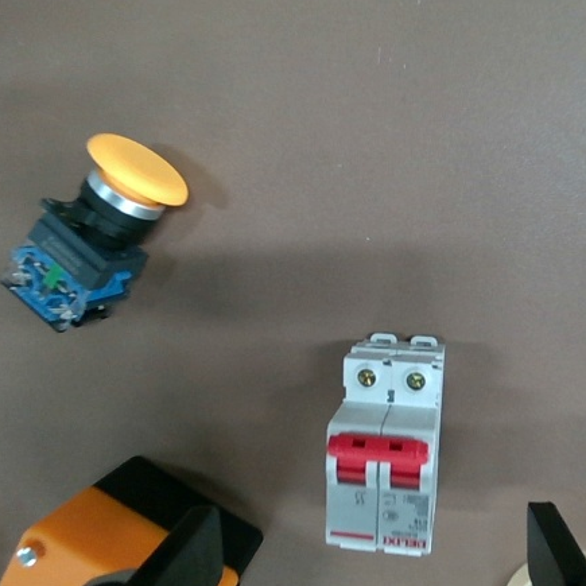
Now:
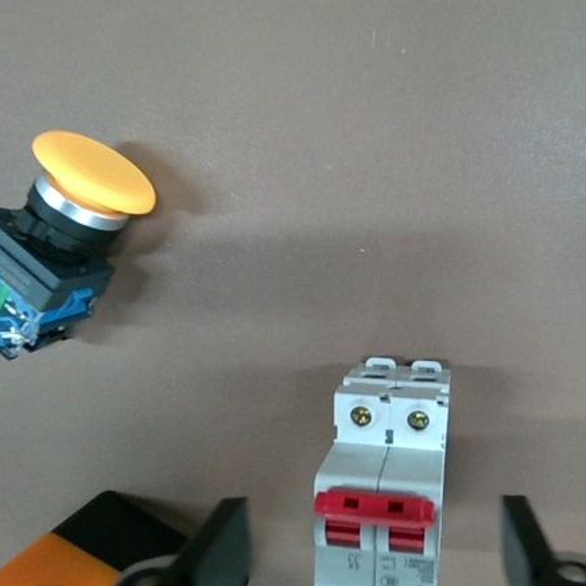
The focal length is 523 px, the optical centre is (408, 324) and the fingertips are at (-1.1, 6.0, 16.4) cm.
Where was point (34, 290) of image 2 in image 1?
[84, 271]
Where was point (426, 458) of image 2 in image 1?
[422, 413]
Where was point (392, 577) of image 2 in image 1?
[393, 511]
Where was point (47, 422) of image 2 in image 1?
[86, 392]
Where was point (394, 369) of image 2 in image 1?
[395, 343]
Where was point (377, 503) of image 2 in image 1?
[380, 444]
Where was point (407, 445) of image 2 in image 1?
[406, 403]
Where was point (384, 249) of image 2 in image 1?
[387, 238]
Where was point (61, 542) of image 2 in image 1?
[100, 494]
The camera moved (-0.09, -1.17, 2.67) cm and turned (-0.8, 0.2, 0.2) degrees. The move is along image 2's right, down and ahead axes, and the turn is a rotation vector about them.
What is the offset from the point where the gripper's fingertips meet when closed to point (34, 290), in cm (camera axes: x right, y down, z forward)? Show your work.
Match in image 1: (84, 271)
Lens distortion: small
With the camera's turn undone = (84, 271) rotated by (0.8, -0.2, -0.2) degrees = (81, 265)
Parallax in x = 81 - 34 = 47 px
Pixels from centre = 81 - 408 = -327 px
Depth = (focal length · move right - pixels from centre · move ahead) / parallax = (523 · (-0.09) - (-327) · 2.67) / 47 = (-47.07 - (-873.09)) / 47 = 826.02 / 47 = 17.6 cm
Right of the camera ≈ -12.8 cm
Down from the camera ≈ -1.2 cm
Offset = (right, down, depth) - fingertips = (-12.8, -1.2, 17.6) - (-1.1, 6.0, 16.4) = (-11.7, -7.2, 1.2) cm
Between the fingers? no
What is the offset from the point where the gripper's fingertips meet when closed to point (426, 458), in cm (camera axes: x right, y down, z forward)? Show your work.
Match in image 1: (422, 413)
Lens distortion: small
With the camera's turn undone = (422, 413) rotated by (0.8, -0.2, -0.2) degrees = (420, 405)
Parallax in y = 405 - 458 = -53 px
Pixels from centre = 405 - 324 = 81 px
Depth = (focal length · move down - pixels from centre · move ahead) / parallax = (523 · (-1.17) - 81 · 2.67) / (-53) = (-611.91 - 216.27) / (-53) = -828.18 / (-53) = 15.6 cm
Right of the camera = (x - centre x) · depth / focal length = (426 - 408) · 15.6 / 523 = 0.5 cm
Down from the camera = (y - centre y) · depth / focal length = (458 - 324) · 15.6 / 523 = 4.0 cm
Offset = (right, down, depth) - fingertips = (0.5, 4.0, 15.6) - (-1.1, 6.0, 16.4) = (1.6, -2.0, -0.8) cm
Between the fingers? no
